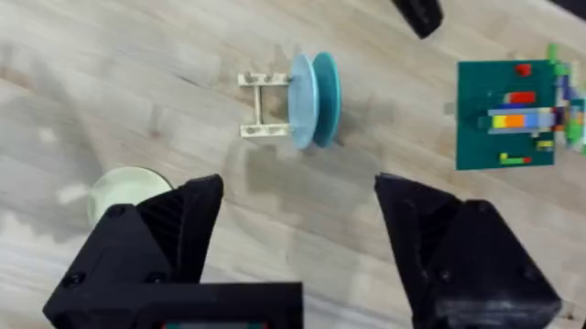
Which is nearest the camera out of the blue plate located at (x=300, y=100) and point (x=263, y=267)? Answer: blue plate located at (x=300, y=100)
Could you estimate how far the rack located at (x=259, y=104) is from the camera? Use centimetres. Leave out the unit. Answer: 45.5
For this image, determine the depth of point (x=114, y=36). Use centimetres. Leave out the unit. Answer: 43.2
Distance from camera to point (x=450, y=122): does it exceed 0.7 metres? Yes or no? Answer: No.
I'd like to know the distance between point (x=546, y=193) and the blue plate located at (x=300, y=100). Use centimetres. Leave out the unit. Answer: 42.7
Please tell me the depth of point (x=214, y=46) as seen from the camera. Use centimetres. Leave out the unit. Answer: 44.8
